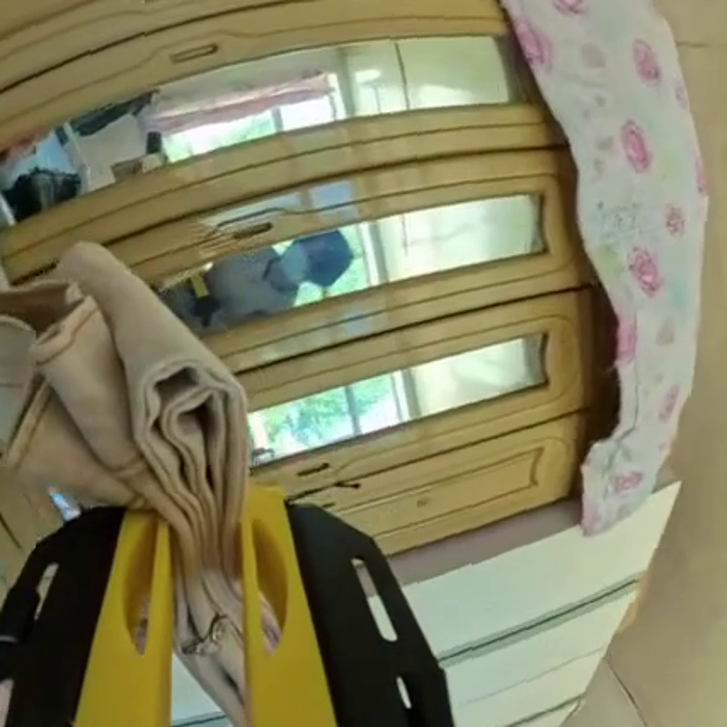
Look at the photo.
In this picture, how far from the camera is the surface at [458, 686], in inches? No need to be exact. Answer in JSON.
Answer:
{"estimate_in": 83}
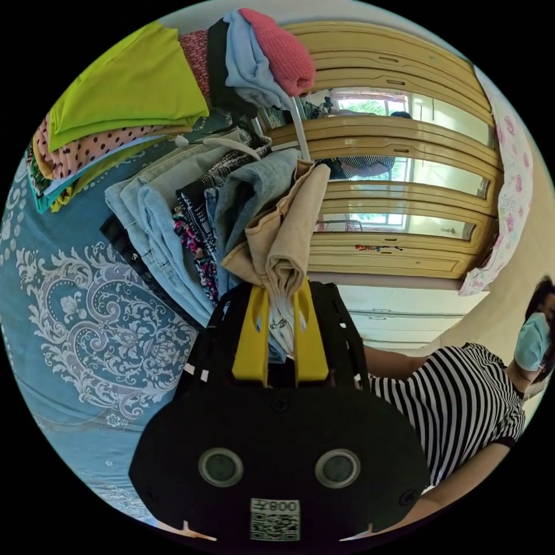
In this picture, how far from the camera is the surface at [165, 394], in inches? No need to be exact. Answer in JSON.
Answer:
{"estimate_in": 12}
